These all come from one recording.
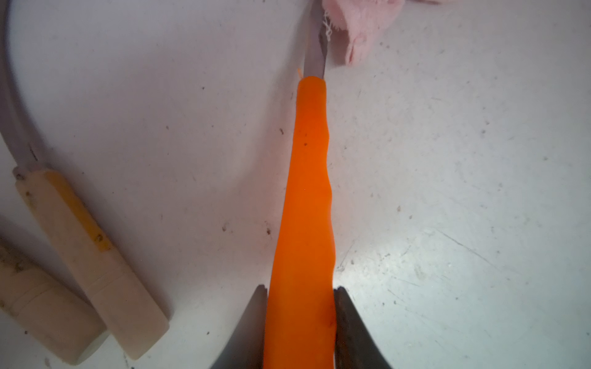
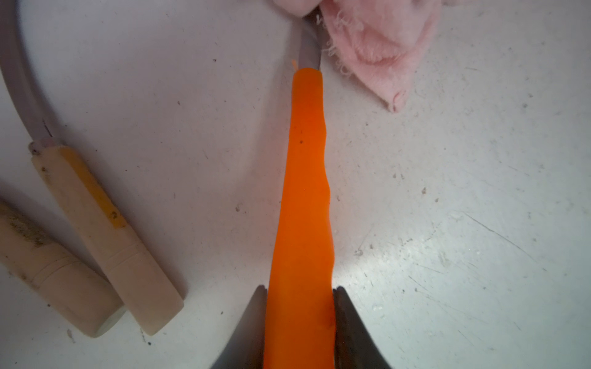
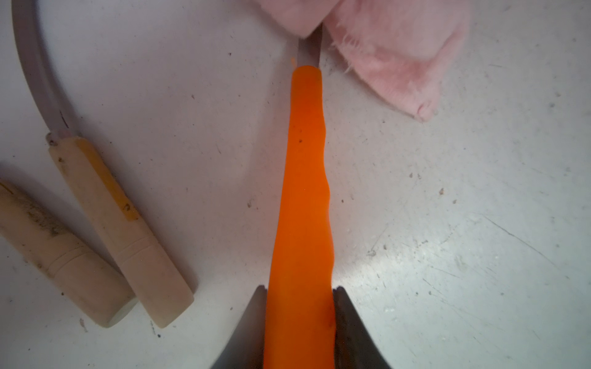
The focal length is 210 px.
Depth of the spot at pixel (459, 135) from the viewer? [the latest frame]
~12.1 centimeters

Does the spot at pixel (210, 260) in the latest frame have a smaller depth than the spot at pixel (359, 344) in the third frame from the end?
no

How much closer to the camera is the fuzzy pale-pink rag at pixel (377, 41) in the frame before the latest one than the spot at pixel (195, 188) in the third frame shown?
2.1 centimeters

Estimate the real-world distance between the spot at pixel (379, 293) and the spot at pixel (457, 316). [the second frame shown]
~5.0 centimeters

